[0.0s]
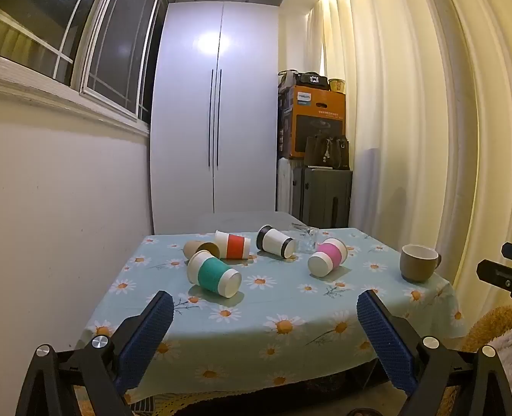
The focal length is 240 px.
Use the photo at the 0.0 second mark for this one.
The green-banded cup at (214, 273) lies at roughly 42 centimetres from the camera.
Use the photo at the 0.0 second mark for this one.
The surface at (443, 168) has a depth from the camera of 82 centimetres.
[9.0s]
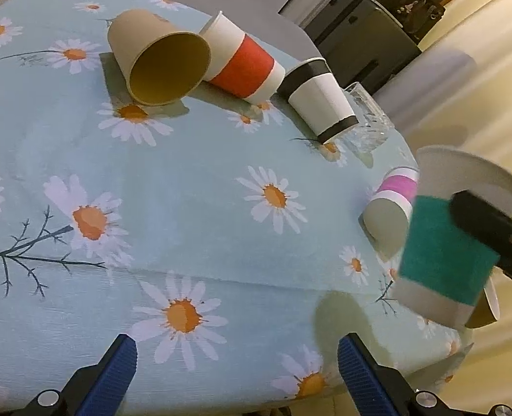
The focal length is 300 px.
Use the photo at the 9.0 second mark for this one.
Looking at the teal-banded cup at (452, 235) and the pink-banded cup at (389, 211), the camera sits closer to the teal-banded cup.
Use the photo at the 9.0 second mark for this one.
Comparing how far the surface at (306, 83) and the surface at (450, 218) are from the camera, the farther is the surface at (306, 83).
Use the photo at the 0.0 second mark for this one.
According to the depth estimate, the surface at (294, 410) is 46 centimetres from the camera.
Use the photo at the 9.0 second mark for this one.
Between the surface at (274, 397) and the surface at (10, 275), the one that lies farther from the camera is the surface at (274, 397).
